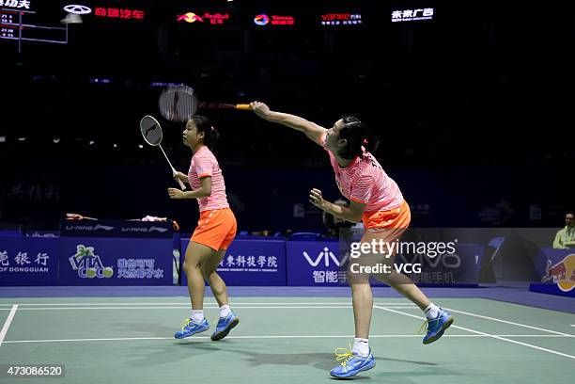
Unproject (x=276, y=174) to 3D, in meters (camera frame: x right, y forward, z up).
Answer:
(-0.39, 25.55, 0.63)

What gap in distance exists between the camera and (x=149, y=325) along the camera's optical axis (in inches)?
281

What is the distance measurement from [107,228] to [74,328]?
5544 millimetres

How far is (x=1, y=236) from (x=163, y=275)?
2759 mm

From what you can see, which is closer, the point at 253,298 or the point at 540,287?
the point at 253,298

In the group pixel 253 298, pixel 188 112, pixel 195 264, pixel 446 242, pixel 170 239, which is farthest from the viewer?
pixel 446 242

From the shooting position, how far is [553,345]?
6.08 metres

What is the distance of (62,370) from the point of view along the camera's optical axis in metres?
4.57

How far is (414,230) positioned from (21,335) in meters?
14.3

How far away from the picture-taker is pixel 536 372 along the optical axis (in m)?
4.82

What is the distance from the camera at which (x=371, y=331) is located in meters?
6.77

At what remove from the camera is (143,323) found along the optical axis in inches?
286

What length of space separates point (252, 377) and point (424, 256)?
32.4 feet

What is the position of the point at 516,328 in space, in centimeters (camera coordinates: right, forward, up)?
(235, 724, -140)

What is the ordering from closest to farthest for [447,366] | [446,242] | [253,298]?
1. [447,366]
2. [253,298]
3. [446,242]

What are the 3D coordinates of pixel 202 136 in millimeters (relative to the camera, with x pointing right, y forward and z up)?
(-745, 6188, 490)

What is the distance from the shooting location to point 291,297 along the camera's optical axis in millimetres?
10594

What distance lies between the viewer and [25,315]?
25.3 ft

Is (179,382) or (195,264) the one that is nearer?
(179,382)

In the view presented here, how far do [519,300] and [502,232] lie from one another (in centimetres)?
743

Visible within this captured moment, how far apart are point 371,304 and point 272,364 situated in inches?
35.3

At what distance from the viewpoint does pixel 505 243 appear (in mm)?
16531

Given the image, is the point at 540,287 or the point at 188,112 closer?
the point at 188,112
